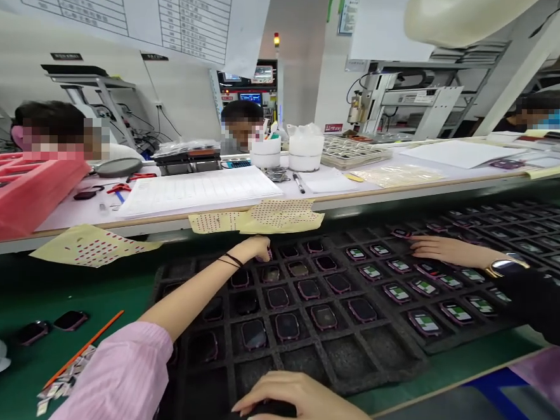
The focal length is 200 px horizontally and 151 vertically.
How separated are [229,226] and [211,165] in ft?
1.13

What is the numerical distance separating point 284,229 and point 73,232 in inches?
14.72

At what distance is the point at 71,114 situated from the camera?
0.78m

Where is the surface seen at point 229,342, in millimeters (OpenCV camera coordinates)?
(-83, 284, 328)

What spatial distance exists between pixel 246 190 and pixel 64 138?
3.300 feet

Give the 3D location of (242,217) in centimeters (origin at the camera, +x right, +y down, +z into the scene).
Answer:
(-7.4, 1.9, 39.1)

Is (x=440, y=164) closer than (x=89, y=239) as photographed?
No

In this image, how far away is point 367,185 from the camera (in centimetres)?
45.9

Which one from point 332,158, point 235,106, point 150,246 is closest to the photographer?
point 150,246

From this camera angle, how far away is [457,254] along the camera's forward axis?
16.38 inches

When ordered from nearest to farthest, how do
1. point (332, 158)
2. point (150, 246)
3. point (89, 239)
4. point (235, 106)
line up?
1. point (89, 239)
2. point (150, 246)
3. point (332, 158)
4. point (235, 106)

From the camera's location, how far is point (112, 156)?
3.475ft

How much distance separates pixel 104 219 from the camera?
0.33 metres

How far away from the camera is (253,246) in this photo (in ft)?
1.35

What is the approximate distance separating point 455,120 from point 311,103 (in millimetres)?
2831

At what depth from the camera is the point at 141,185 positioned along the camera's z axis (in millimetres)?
451

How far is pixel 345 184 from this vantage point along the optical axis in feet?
1.51

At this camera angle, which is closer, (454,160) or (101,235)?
(101,235)

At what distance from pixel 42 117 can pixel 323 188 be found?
105.2 cm

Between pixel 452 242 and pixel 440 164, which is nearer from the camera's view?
pixel 452 242

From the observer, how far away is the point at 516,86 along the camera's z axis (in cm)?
80.7

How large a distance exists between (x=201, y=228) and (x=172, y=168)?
34.8cm

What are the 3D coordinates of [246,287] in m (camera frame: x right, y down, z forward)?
(-0.072, 0.219, 0.430)
